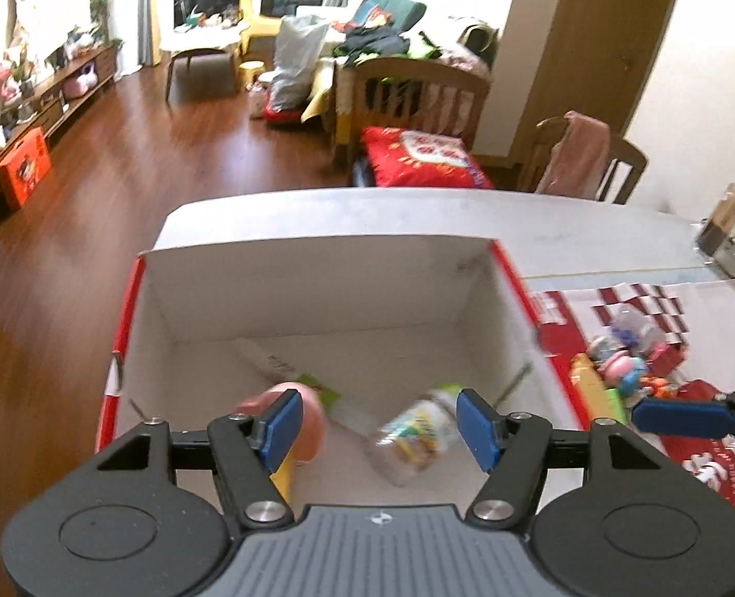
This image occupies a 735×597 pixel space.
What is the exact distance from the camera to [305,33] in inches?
72.79

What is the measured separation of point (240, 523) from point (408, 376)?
0.281 metres

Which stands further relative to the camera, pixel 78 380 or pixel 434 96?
pixel 434 96

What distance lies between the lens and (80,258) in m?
1.372

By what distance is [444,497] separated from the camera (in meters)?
0.263

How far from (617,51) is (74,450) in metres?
3.328

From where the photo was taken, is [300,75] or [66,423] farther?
[300,75]

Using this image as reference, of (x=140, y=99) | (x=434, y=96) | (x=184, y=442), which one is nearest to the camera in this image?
(x=184, y=442)

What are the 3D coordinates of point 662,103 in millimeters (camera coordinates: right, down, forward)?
(948, -642, 865)

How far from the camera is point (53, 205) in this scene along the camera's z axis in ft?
5.178

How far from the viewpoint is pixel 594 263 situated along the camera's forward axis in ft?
1.610

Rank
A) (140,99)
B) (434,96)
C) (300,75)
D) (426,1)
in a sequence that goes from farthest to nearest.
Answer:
1. (140,99)
2. (426,1)
3. (300,75)
4. (434,96)

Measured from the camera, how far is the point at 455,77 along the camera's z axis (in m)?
1.100

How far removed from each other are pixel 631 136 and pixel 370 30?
166.3cm

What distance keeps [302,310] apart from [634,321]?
37.4 cm

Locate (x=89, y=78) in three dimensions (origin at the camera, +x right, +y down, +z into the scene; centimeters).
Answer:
(-245.9, -193.5, 233.9)

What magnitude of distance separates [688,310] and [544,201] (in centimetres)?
30.4

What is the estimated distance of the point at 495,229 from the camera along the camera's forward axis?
50.6 cm

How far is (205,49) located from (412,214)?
9.320 ft

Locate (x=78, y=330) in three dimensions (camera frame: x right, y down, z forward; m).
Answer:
(-1.075, 0.113, 1.146)

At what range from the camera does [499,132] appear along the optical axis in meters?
2.095

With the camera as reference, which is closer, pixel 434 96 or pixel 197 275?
pixel 197 275

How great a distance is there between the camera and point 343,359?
33.4 centimetres
